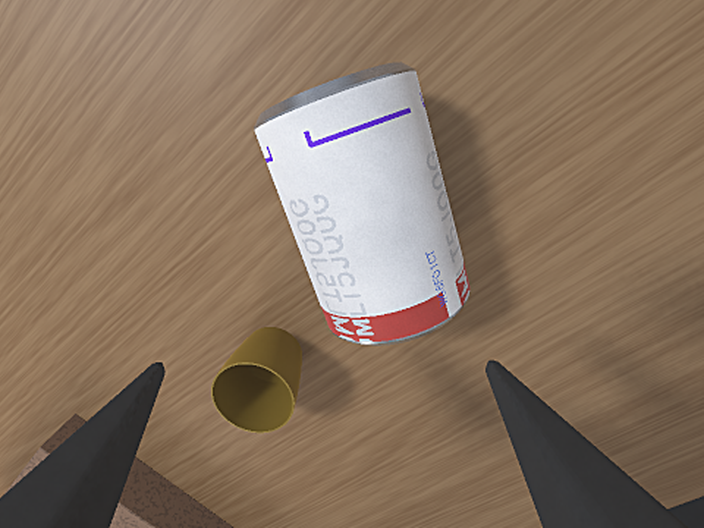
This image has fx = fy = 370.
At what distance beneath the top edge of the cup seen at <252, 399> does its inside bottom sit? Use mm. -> 39 mm
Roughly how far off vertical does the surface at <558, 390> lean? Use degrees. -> 90 deg
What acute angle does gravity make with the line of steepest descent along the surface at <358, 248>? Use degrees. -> 84 deg
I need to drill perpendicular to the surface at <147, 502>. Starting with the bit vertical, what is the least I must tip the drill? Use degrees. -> 90 deg
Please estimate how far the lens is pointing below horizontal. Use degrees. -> 68 deg
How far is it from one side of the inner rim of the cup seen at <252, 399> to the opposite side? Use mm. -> 48 mm
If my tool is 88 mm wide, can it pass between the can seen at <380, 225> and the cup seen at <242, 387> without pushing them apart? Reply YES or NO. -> NO
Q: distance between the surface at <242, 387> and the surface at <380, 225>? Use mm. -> 164 mm
